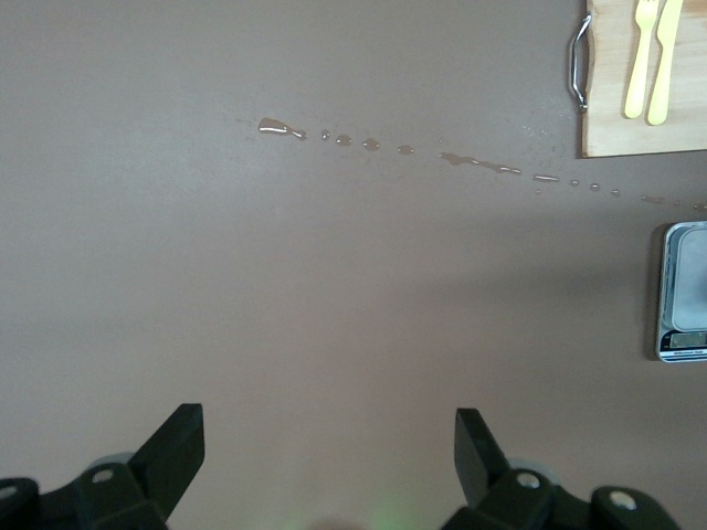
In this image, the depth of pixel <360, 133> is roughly 0.573 metres.
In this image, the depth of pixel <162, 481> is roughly 0.124 metres.
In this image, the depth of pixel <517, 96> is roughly 0.563 metres.
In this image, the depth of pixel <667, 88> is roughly 0.542 metres.
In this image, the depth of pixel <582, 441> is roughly 0.660 metres.
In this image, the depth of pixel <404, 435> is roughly 0.658 metres.
